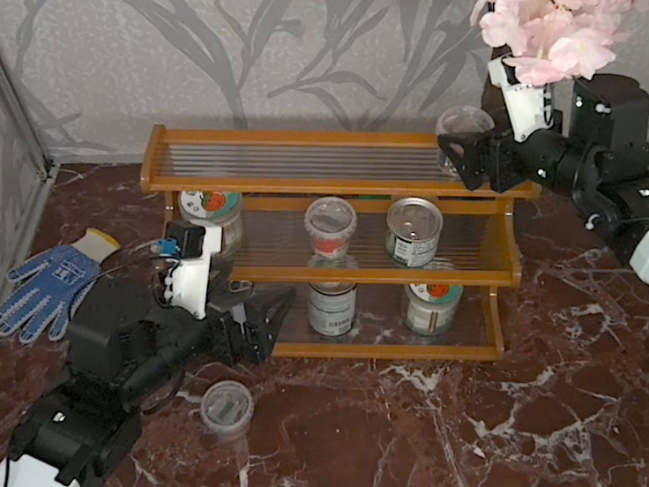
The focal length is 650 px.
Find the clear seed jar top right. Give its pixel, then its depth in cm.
(457, 119), 80.1 cm
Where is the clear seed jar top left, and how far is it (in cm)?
(227, 404), 86.6 cm
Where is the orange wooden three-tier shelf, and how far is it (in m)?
(384, 250), 0.894 m
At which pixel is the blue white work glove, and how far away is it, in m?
(55, 277), 1.061 m
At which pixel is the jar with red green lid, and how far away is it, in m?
(212, 208), 0.850 m
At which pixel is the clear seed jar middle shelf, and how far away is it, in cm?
(330, 220), 86.8 cm
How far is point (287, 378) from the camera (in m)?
0.951
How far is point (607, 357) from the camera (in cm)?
97.7
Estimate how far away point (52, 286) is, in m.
1.054
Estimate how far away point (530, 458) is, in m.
0.876
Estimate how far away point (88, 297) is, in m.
0.549
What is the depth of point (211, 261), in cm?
62.8
